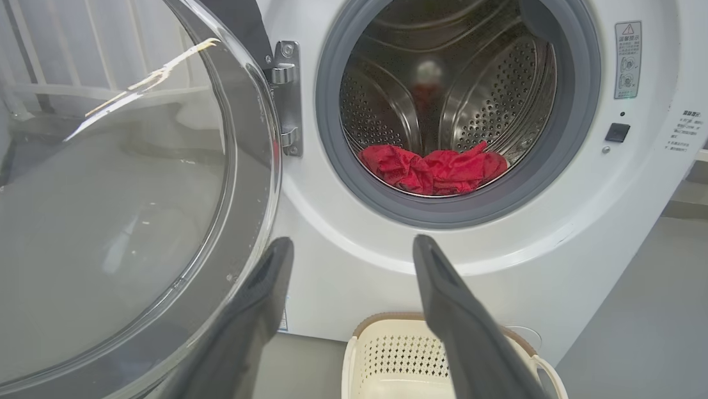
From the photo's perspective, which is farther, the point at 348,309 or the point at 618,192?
the point at 348,309

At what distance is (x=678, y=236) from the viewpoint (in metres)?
1.065

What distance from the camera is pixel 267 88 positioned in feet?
1.036

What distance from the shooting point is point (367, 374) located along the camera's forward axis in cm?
50.9

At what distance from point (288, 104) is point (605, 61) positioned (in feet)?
1.153

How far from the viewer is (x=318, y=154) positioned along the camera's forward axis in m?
0.426

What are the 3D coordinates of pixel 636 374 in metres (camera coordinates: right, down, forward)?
(0.587, 0.362, 0.599)

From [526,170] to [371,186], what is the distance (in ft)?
0.685

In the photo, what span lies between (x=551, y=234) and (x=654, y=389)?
19.41 inches

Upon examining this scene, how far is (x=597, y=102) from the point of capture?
34.4 cm

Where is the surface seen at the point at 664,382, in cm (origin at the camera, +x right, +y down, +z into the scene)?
(64.7, 37.8, 59.0)

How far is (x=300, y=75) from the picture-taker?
0.371m

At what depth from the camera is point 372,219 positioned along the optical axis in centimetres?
46.9

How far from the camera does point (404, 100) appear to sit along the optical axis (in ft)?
2.255

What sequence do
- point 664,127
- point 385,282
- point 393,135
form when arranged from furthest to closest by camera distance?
point 393,135 > point 385,282 > point 664,127

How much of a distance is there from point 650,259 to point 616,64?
0.972m

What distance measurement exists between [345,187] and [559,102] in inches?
11.41

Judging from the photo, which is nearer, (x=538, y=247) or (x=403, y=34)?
(x=538, y=247)

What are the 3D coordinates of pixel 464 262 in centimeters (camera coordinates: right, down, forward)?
(17.0, 9.8, 47.3)

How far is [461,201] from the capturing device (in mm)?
440

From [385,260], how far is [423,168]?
0.523 feet

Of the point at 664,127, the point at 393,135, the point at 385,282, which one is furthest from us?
the point at 393,135
